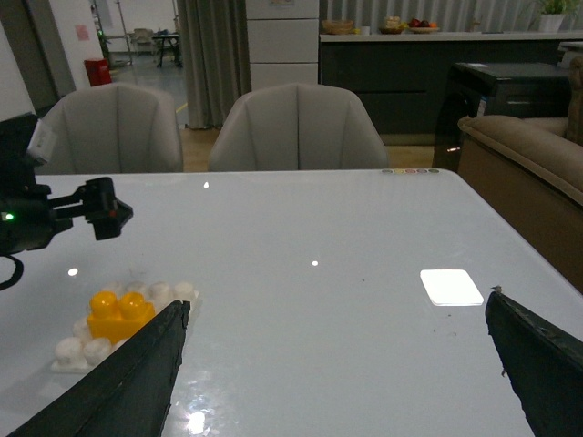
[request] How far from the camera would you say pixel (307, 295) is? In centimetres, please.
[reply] About 50.0 centimetres.
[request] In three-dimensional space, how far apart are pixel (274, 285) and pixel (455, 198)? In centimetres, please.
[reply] 45.9 centimetres or so.
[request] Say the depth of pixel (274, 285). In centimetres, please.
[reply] It's 51.8 centimetres away.
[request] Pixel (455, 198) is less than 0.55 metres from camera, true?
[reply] No
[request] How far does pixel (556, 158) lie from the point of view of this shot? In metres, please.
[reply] Around 1.093 metres.
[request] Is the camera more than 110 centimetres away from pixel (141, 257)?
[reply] No
